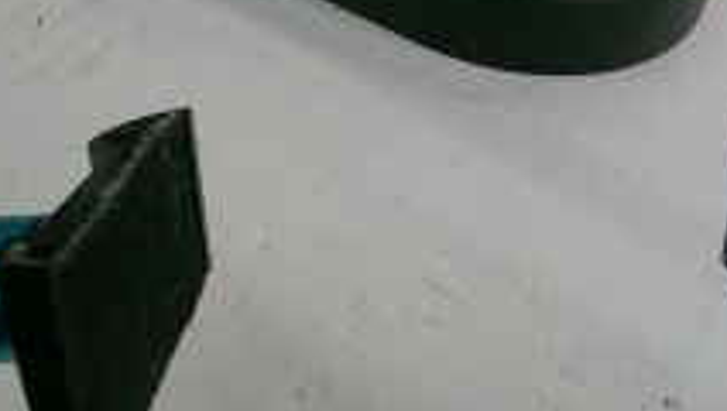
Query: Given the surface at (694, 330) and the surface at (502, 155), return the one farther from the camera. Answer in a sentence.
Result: That would be the surface at (502, 155).
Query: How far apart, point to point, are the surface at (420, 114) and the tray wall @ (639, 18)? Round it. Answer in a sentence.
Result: It's about 8 cm.
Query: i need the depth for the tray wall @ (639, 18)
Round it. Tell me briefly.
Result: 23 cm.
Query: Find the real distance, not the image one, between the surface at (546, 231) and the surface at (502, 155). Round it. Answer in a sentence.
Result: It comes to 3 cm.
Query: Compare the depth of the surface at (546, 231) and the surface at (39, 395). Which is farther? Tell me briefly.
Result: the surface at (546, 231)
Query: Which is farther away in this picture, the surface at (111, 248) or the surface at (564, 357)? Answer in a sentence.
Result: The surface at (564, 357) is further away.
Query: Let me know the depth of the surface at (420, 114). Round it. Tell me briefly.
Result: 22 cm.
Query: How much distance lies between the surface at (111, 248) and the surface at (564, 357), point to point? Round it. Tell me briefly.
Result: Just about 12 cm.
